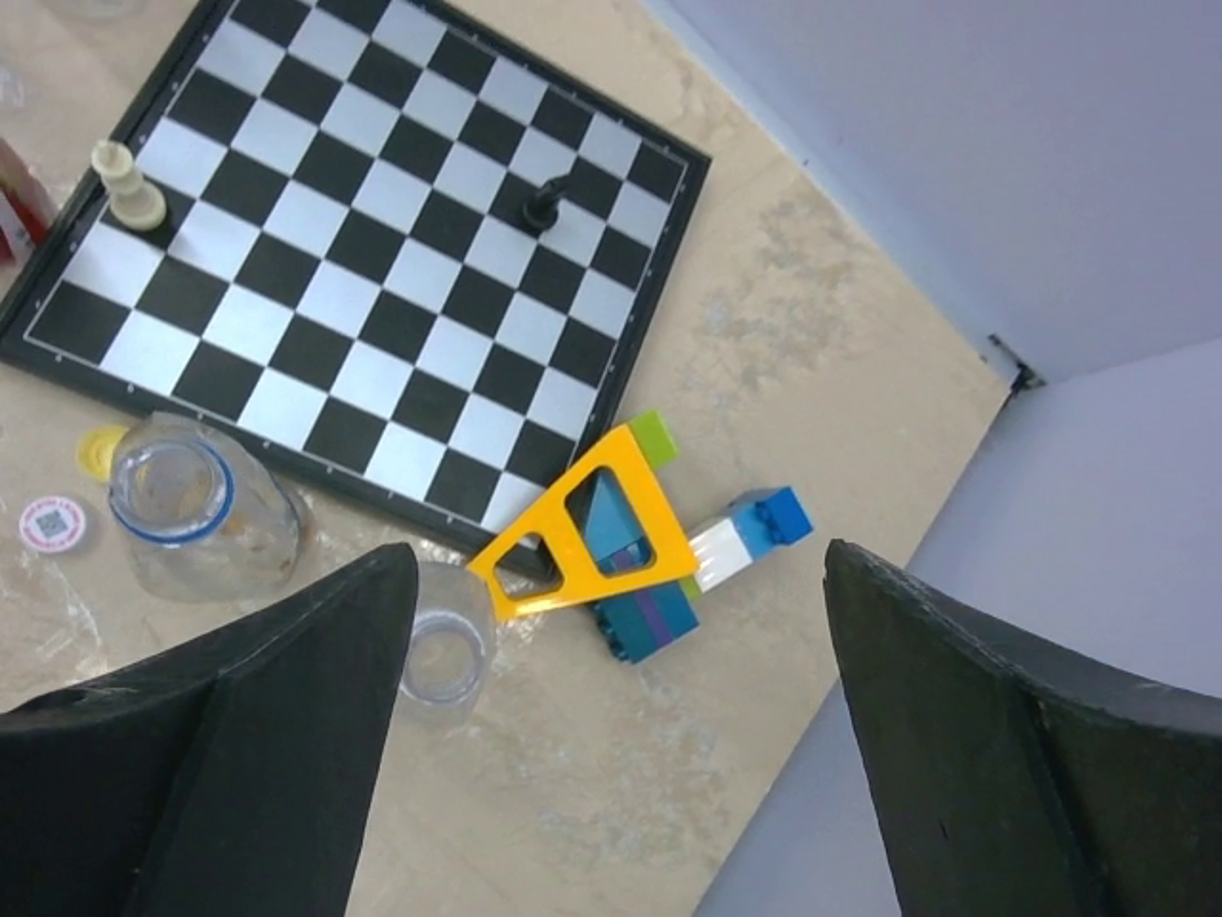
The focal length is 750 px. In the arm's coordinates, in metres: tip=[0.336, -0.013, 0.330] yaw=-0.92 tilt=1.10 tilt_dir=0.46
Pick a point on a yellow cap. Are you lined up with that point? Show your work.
Yellow cap: at (96, 449)
Going straight down, the gripper lands at: (485, 586)
Gap right in the picture ≈ -0.184 m
Gap up in the picture ≈ 0.074 m
Picture right, in the arm's axes = (cos(yaw), sin(yaw)) = (cos(-0.92), sin(-0.92)) = (0.606, -0.796)
Picture up, in the arm's axes = (-sin(yaw), cos(yaw)) = (0.796, 0.606)
Move = gap right × picture right + gap up × picture up = -0.184 × (0.606, -0.796) + 0.074 × (0.796, 0.606) = (-0.053, 0.191) m
Goal = tip + move = (0.336, -0.013) + (-0.053, 0.191) = (0.283, 0.178) m
Distance to move = √((-0.053)² + 0.191²) = 0.198 m
Lined up (within 0.02 m)? 0.198 ≥ 0.02, so no
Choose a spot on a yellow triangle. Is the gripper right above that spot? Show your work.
Yellow triangle: at (617, 453)
Going straight down, the gripper lands at: (485, 586)
Gap right in the picture ≈ 0.087 m
Gap up in the picture ≈ 0.078 m
Picture right, in the arm's axes = (cos(yaw), sin(yaw)) = (cos(-0.92), sin(-0.92)) = (0.606, -0.796)
Picture up, in the arm's axes = (-sin(yaw), cos(yaw)) = (0.796, 0.606)
Move = gap right × picture right + gap up × picture up = 0.087 × (0.606, -0.796) + 0.078 × (0.796, 0.606) = (0.115, -0.022) m
Goal = tip + move = (0.336, -0.013) + (0.115, -0.022) = (0.451, -0.035) m
Distance to move = √(0.115² + (-0.022)²) = 0.117 m
Lined up (within 0.02 m)? 0.117 ≥ 0.02, so no
